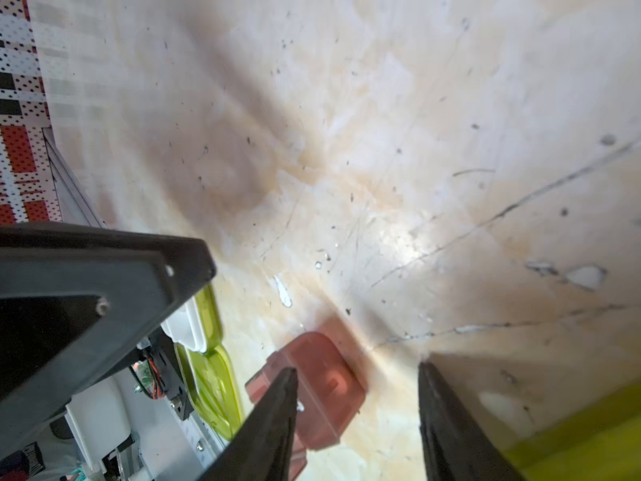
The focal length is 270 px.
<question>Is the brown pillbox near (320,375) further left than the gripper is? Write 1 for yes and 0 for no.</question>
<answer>1</answer>
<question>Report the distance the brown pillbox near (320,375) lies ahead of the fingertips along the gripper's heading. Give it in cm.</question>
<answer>1.2 centimetres</answer>
